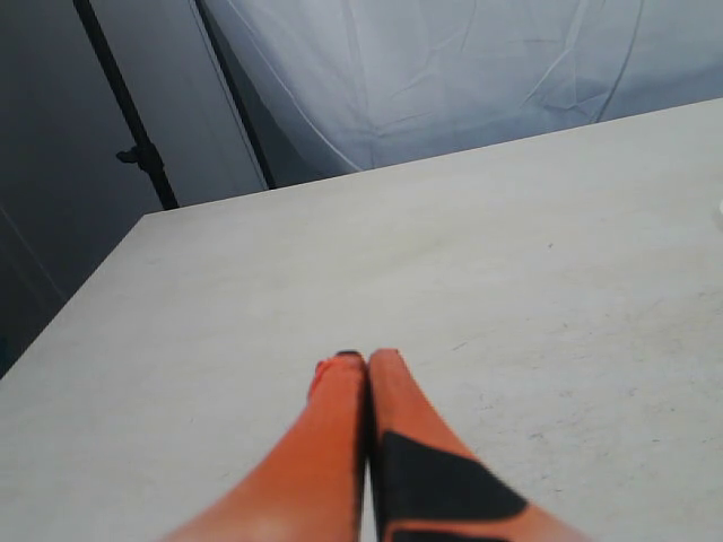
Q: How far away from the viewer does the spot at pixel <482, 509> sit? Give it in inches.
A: 2.5in.
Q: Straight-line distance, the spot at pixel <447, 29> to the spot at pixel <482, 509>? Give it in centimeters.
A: 74.1cm.
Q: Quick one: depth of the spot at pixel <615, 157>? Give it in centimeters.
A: 59.9cm.
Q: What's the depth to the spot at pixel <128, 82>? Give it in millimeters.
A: 1034mm.
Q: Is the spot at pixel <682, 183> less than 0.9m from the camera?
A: Yes.
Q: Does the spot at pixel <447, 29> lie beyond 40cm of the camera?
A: Yes.
